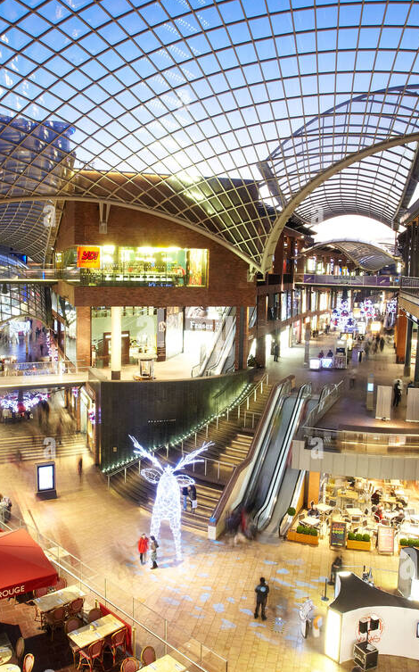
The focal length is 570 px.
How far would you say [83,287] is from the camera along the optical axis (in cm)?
4347

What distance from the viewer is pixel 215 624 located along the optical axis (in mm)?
18497

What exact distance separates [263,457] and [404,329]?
3998cm

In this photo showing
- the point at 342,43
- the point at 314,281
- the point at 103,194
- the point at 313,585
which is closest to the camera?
the point at 313,585

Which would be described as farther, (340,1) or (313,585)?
(340,1)

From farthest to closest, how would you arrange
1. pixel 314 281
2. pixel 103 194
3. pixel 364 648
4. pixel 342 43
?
pixel 314 281 → pixel 103 194 → pixel 342 43 → pixel 364 648

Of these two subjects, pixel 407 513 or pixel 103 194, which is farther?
pixel 103 194

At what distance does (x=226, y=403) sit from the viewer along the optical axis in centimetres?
4069

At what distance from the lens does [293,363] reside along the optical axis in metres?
58.1

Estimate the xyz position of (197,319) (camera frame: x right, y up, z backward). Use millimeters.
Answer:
(-1635, 1844, -72687)

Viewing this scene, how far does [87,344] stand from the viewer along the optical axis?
43.9m

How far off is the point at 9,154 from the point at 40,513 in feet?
79.8

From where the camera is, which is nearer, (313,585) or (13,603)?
(13,603)

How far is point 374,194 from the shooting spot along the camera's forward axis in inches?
2875

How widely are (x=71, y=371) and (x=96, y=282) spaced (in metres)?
7.46

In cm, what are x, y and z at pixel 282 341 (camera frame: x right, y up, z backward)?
(940, -91, -7506)

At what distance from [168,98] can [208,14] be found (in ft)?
24.8

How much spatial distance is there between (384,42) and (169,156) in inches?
673

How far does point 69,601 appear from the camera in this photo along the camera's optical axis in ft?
49.5

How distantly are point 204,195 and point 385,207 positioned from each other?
39.1m

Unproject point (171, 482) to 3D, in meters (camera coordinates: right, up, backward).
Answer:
(-1.94, -7.44, -28.21)

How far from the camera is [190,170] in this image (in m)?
46.8

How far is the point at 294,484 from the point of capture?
99.9 ft
